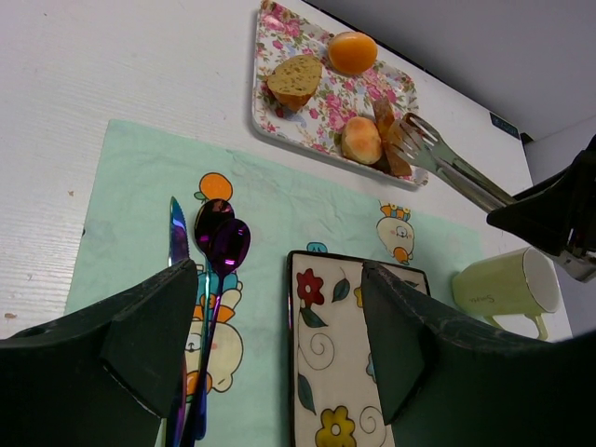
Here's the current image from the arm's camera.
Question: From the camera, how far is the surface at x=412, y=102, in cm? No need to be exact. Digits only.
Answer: 61

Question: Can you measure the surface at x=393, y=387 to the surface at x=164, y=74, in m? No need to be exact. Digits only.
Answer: 0.39

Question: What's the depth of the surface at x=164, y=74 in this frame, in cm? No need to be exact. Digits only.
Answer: 39

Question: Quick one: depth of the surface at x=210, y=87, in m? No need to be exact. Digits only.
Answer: 0.42

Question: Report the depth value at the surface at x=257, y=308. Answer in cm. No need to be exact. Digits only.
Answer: 36

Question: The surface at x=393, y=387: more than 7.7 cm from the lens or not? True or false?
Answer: true

